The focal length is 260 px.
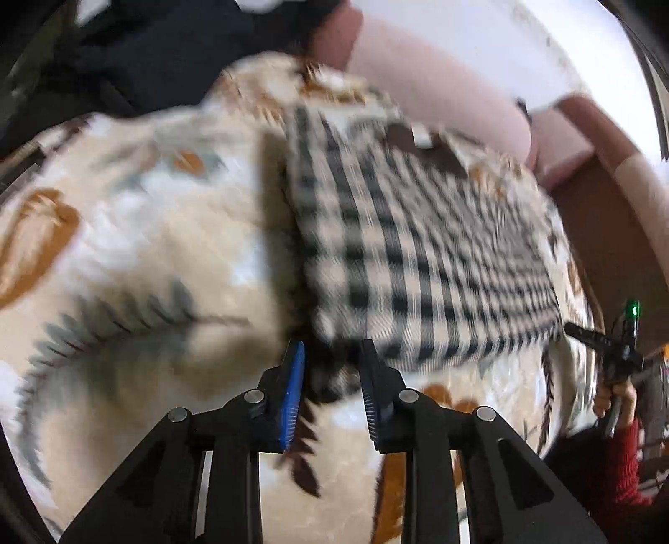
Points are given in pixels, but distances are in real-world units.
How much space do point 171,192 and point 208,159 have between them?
0.176ft

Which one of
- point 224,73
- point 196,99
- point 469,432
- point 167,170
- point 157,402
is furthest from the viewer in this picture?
point 224,73

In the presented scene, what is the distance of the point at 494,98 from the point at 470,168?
31.1 cm

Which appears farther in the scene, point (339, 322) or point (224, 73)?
point (224, 73)

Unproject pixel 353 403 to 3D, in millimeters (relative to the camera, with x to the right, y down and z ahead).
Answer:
(15, 85, 166)

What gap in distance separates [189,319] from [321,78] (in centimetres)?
45.1

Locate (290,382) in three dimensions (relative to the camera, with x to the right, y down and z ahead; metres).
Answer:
(-0.015, 0.036, 0.085)

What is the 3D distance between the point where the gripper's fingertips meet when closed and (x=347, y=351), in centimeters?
1.1

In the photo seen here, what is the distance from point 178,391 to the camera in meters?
0.13

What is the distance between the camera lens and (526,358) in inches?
10.35

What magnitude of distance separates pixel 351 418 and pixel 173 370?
0.12 meters

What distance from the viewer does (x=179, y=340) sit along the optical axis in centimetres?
14.0

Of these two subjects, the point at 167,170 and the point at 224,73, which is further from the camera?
the point at 224,73

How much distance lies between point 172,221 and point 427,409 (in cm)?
19.3

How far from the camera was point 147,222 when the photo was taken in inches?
6.13

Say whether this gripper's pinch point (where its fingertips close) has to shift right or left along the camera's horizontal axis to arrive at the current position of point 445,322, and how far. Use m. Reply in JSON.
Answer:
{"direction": "right", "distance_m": 0.080}

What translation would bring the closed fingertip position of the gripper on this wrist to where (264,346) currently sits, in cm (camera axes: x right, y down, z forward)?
(-4.4, 0.8, 3.1)

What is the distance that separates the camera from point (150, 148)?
18.4 centimetres

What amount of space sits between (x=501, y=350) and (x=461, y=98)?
60.6cm

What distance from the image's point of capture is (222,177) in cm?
19.9

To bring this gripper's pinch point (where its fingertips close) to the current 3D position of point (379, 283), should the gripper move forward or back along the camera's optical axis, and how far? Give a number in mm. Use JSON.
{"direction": "forward", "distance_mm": 24}

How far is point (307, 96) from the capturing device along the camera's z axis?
34.1 cm

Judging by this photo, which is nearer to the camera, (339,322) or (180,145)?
(339,322)

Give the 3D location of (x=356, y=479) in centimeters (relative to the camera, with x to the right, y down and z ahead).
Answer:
(1.6, 13.8, 14.1)

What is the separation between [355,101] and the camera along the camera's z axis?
0.41 meters

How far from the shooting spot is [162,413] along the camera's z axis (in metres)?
0.12

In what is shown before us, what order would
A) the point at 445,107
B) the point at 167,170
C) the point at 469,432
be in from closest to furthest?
the point at 469,432
the point at 167,170
the point at 445,107
